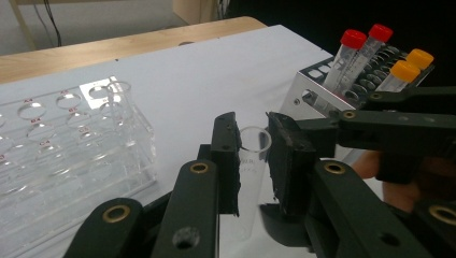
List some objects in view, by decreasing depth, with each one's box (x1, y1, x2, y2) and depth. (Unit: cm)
1. metal test tube rack: [280, 44, 434, 161]; 29.3 cm
2. clear acrylic tube rack: [0, 76, 156, 257]; 15.0 cm

